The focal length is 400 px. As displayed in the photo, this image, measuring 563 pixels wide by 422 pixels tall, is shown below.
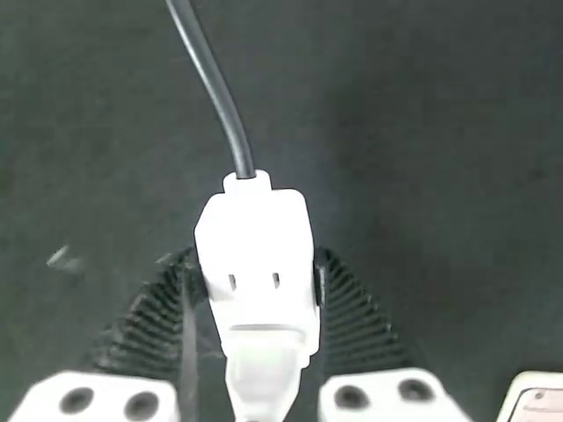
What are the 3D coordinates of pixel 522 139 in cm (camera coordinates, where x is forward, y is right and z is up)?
(17.6, 10.8, 2.9)

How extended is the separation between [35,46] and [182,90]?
59mm

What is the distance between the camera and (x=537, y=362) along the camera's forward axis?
0.211 m

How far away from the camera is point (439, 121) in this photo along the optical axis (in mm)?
174

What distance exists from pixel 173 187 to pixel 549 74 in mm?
168

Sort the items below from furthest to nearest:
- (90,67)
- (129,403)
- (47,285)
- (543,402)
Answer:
(543,402) → (47,285) → (90,67) → (129,403)

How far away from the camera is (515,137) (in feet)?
0.576

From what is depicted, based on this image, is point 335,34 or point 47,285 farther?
point 47,285

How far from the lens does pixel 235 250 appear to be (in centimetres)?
11.4

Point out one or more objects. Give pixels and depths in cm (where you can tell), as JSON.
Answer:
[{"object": "white single socket", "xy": [254, 229], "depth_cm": 11.3}, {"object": "black cord", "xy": [212, 87]}]

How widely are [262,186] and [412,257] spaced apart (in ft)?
0.345

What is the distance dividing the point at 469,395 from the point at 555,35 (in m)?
0.181

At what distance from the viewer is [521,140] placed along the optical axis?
0.176m

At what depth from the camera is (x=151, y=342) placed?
0.089 m

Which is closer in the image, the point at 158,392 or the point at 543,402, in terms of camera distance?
the point at 158,392

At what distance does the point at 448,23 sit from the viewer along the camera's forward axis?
0.162 metres

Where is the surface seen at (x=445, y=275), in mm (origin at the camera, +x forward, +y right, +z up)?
(194, 82, -34)

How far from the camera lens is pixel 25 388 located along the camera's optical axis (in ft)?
0.681
